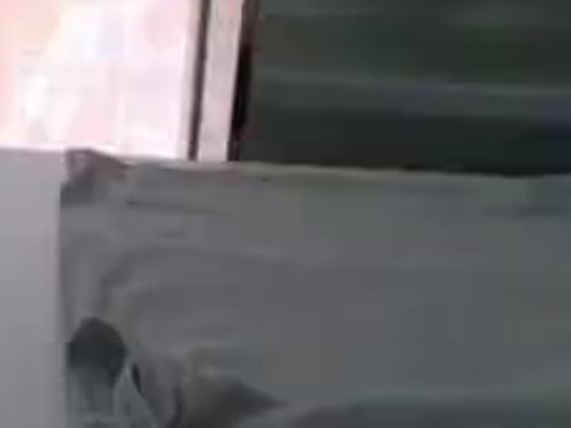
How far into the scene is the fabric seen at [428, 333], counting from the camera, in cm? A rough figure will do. It's 35 centimeters away.
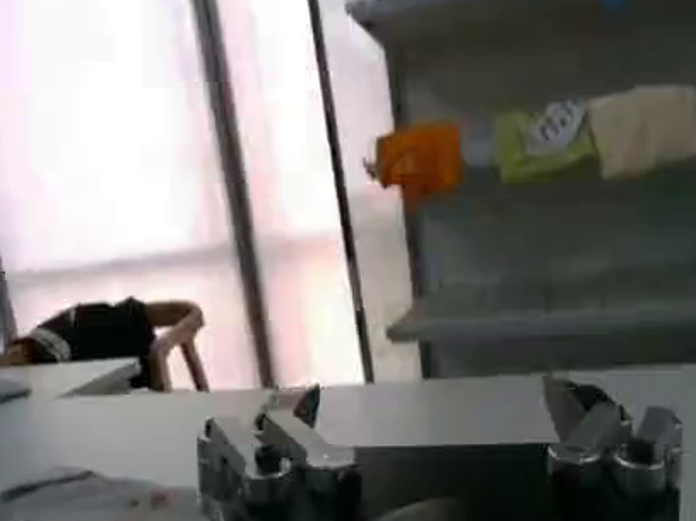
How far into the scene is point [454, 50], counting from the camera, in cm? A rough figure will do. It's 150 centimeters away.
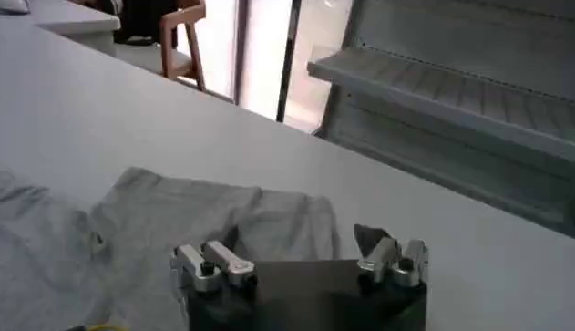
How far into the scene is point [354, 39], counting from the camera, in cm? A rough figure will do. It's 91 centimeters away.
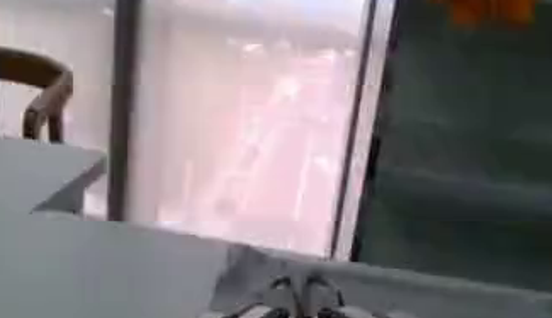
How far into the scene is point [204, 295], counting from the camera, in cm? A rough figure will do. It's 43 centimeters away.
